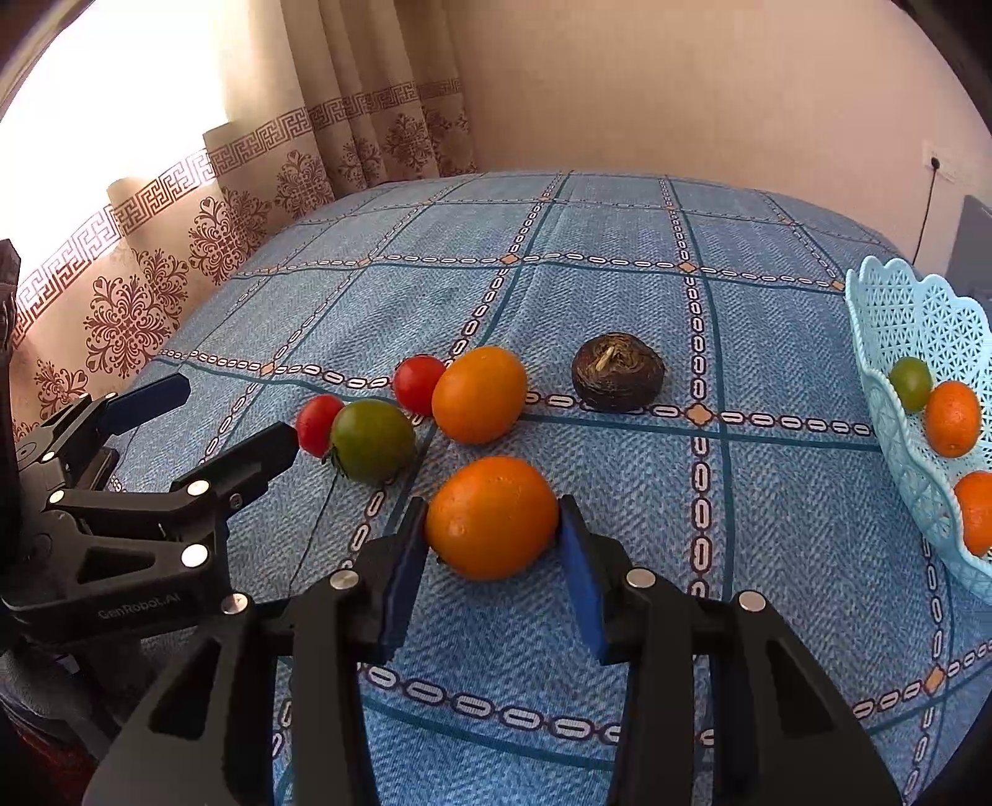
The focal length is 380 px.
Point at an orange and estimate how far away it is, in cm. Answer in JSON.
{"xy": [490, 521], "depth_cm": 10.3}
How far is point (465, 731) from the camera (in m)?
0.088
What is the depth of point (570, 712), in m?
0.087
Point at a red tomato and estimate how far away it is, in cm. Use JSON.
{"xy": [315, 421], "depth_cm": 15.5}
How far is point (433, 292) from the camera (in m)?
0.251
